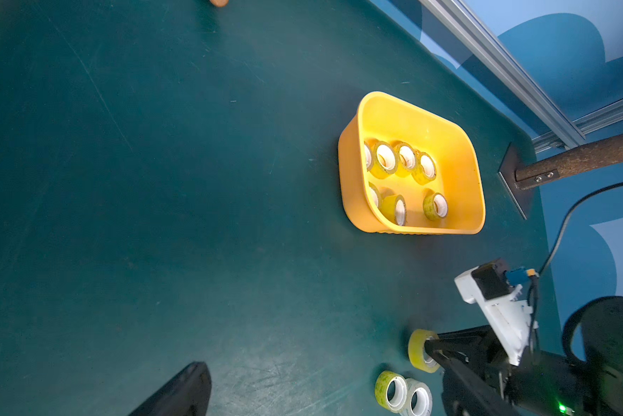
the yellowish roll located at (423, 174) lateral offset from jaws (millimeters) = 153 to the right
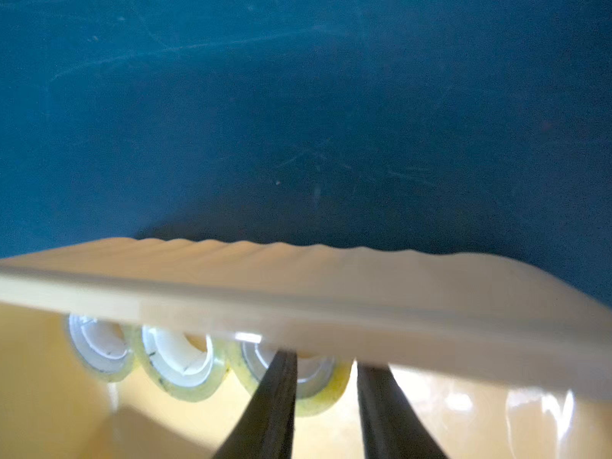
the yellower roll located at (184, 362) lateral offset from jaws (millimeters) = 55 to the left
